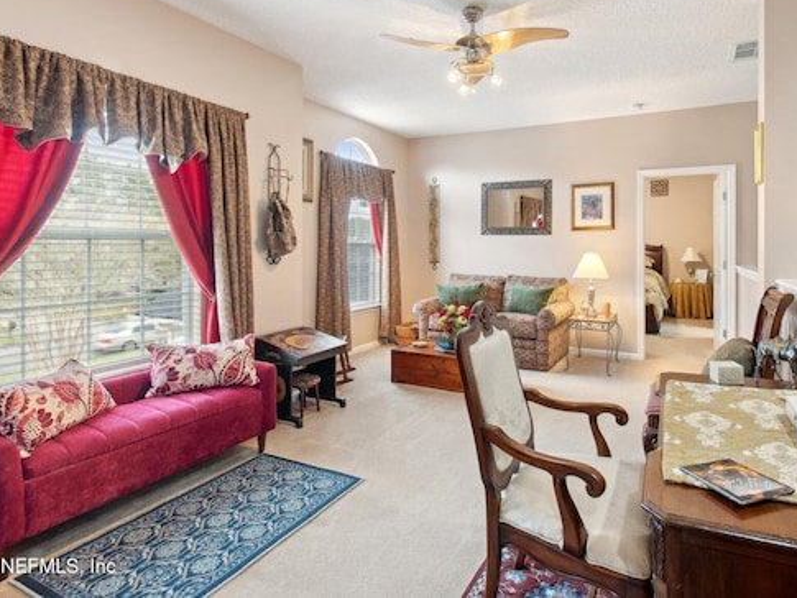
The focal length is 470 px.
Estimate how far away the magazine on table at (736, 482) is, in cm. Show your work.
Endpoints: (680, 467), (793, 492)
Physical span ~ 26.2 cm
Span in the image = sqrt((793 - 680)**2 + (492 - 467)**2) = 116 px
Depth = focal length * physical span / span in the image = 470 * 26.2 / 116 = 106.2 cm
